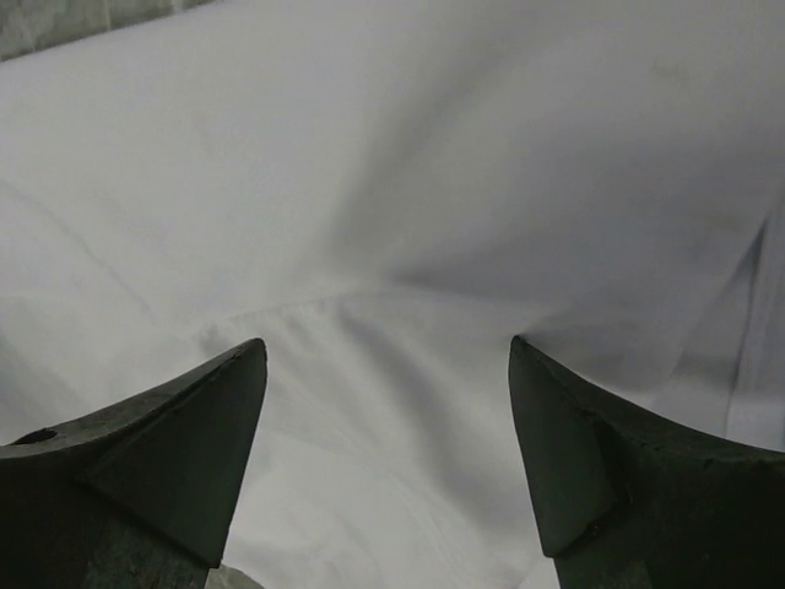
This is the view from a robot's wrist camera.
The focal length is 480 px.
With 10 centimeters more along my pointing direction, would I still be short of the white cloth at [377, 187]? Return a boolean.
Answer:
false
